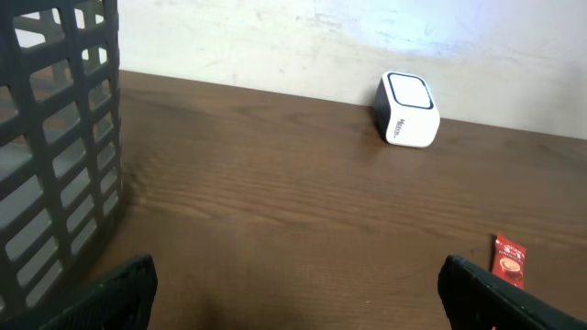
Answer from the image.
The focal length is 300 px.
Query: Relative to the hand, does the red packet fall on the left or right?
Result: right
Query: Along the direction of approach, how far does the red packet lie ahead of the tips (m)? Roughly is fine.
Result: 0.18
